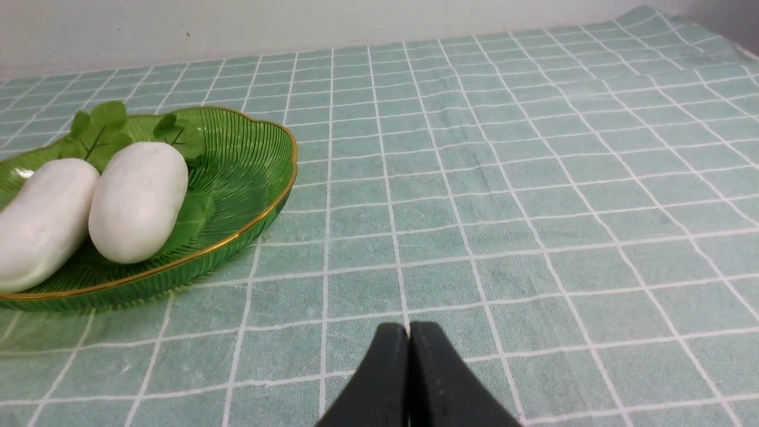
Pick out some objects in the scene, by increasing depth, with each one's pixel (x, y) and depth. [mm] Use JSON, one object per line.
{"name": "white radish", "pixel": [46, 222], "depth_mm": 347}
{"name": "white radish", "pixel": [138, 197], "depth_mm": 362}
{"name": "green leaf", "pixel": [197, 207], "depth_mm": 433}
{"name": "green leaf", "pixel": [70, 147], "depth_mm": 439}
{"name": "green leaf", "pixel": [81, 120], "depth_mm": 440}
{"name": "green leaf", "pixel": [114, 142], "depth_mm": 447}
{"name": "green leaf", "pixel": [112, 114], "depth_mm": 452}
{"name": "green plate", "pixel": [245, 175], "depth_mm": 462}
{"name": "green leaf", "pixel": [187, 138], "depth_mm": 474}

